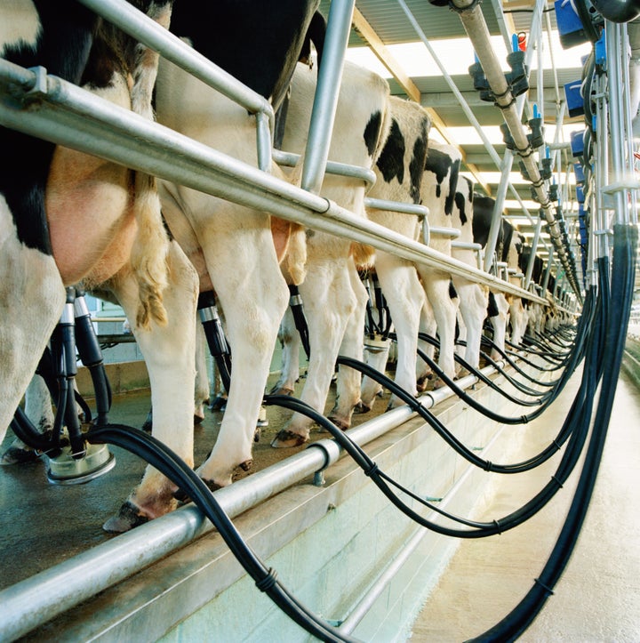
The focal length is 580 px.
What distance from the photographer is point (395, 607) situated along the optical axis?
1.86 m

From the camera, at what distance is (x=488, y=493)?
12.0 ft

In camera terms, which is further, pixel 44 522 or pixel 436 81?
pixel 436 81

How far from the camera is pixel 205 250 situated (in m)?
1.40

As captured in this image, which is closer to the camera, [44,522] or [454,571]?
[44,522]

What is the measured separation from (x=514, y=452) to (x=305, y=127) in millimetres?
3801

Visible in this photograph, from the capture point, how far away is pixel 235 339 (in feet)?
4.68

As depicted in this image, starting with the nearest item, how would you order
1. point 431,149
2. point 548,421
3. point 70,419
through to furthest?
1. point 70,419
2. point 431,149
3. point 548,421

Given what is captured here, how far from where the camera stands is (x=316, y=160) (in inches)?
44.2

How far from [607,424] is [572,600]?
4.19 feet

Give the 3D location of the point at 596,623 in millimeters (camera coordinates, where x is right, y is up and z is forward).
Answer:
(932, -1017, 1936)

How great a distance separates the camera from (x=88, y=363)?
1432 millimetres

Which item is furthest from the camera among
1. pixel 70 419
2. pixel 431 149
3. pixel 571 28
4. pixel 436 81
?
pixel 436 81

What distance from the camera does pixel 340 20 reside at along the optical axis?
44.3 inches

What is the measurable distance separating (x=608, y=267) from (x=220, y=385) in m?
2.19

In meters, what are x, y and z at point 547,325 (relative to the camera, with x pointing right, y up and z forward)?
(6.31, -0.10, 15.98)

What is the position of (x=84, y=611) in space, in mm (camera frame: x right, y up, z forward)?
(-304, -375, 744)

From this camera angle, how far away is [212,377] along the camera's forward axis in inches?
122

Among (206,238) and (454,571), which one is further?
(454,571)

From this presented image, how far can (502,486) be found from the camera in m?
3.90

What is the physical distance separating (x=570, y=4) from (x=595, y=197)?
938 mm

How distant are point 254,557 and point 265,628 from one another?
342 mm

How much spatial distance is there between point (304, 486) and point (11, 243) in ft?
2.74
